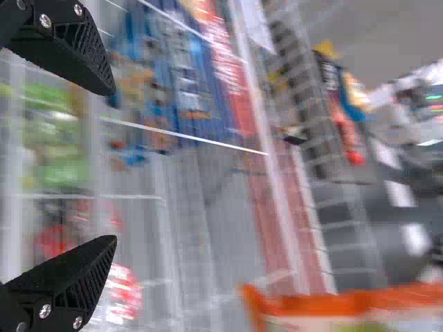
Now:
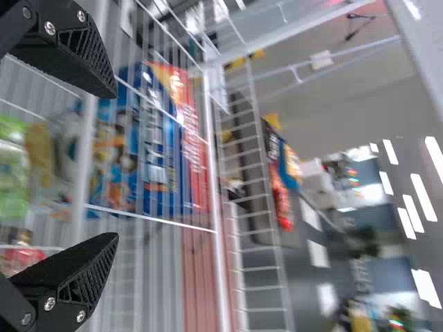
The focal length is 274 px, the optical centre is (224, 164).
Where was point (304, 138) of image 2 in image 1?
[366, 63]
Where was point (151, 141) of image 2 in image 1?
[180, 67]
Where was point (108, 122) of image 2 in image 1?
[135, 59]
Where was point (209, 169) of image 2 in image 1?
[251, 90]
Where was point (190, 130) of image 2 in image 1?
[221, 49]
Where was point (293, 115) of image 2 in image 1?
[350, 37]
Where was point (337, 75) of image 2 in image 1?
out of view
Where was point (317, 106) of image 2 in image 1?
[378, 17]
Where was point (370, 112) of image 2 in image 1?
out of view
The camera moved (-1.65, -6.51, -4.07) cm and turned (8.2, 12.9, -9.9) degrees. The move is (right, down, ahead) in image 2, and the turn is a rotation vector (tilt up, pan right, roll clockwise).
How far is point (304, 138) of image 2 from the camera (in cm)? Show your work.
In image 1: (366, 63)
Lens distortion: small
Corrected for the turn = (366, 63) rotated by (-8.2, -12.9, 9.9) degrees = (302, 130)
Shift in y = 130 - 138 = -8 px, too small to triangulate
Depth ≈ 203.8 cm
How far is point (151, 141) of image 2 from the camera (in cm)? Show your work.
In image 1: (180, 67)
Lens distortion: small
Corrected for the turn = (180, 67) rotated by (-8.2, -12.9, 9.9) degrees = (132, 94)
Shift in y = 94 - 141 = -47 px
Pixels from centre = 94 - 164 = -70 px
Depth = (focal length * move down - pixels from centre * move ahead) / shift = (274 * (-6.51) - (-70) * (-4.07)) / (-47) = (-1783.74 - 284.9) / (-47) = -2068.64 / (-47) = 44.0 cm
